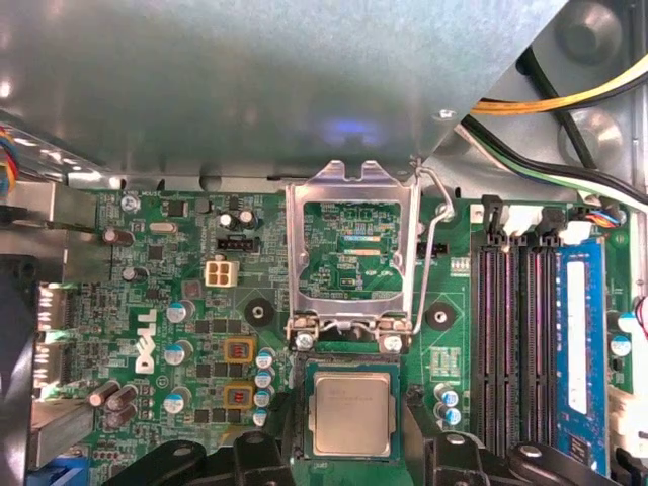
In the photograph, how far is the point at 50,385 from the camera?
159 mm

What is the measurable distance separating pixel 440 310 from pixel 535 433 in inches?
2.36

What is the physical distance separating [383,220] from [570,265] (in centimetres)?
7.3

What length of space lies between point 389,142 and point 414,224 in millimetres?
33

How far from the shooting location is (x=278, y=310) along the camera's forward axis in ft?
0.54

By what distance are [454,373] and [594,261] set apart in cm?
6.7

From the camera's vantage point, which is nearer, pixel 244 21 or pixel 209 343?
pixel 244 21

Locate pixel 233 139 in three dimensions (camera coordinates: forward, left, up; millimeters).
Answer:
(128, 29, 35)

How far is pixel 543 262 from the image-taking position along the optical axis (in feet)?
0.52

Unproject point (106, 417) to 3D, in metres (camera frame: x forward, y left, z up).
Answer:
(0.153, 0.083, -0.065)

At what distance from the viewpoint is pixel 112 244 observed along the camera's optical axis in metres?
0.16

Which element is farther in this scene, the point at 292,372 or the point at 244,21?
the point at 292,372

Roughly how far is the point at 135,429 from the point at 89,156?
0.365 feet

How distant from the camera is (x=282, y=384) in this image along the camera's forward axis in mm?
164

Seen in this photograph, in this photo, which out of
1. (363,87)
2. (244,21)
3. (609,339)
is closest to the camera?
(244,21)

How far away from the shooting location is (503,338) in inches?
6.30

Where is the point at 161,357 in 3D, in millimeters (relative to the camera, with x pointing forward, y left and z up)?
(165, 66, -45)

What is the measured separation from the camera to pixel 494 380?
16.0 centimetres

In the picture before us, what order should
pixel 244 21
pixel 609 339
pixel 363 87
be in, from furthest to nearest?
pixel 609 339 > pixel 363 87 > pixel 244 21

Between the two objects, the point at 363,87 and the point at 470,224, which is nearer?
the point at 363,87

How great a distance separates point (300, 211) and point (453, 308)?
75 millimetres

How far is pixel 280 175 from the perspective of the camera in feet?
0.58

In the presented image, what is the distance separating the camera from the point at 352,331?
16.3 cm
